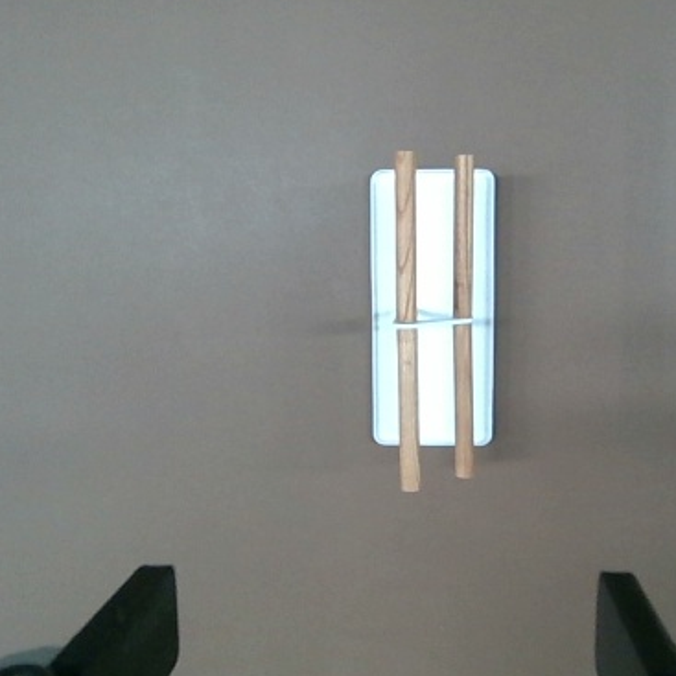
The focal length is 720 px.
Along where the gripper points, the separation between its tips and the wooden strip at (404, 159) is 33 cm.
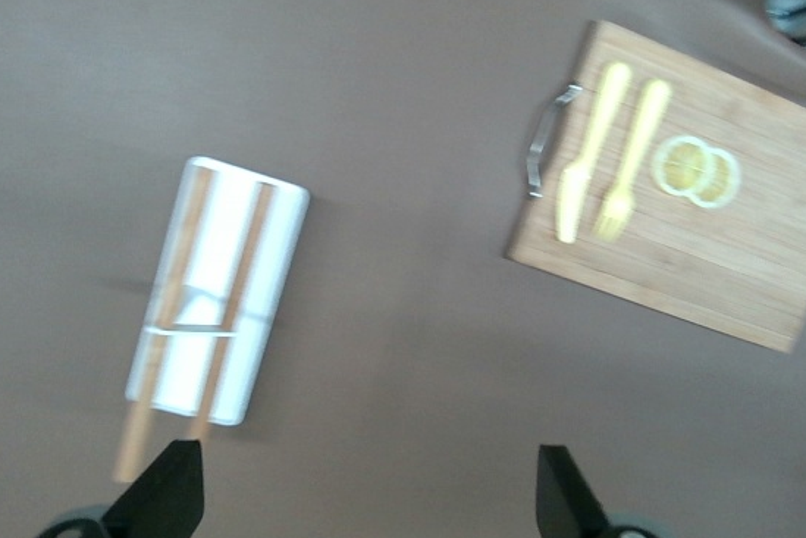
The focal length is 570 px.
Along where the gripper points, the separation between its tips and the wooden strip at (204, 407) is 28 cm.
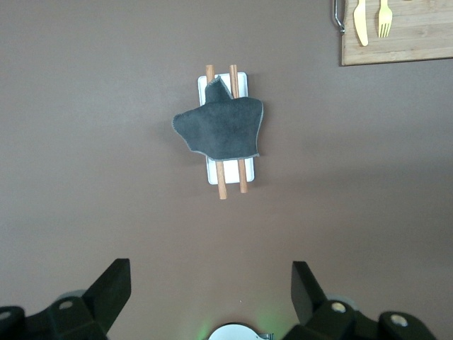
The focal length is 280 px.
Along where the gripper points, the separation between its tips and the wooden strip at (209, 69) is 33 cm.
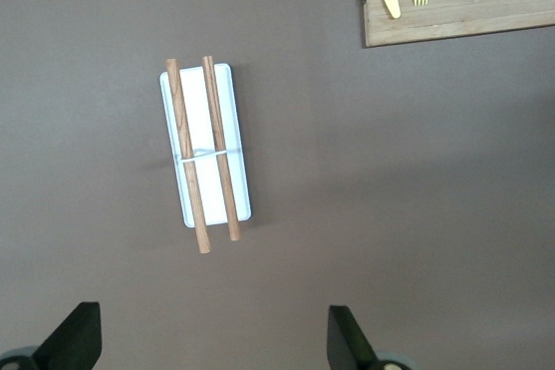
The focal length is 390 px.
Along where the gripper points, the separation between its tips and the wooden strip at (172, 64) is 30 cm.
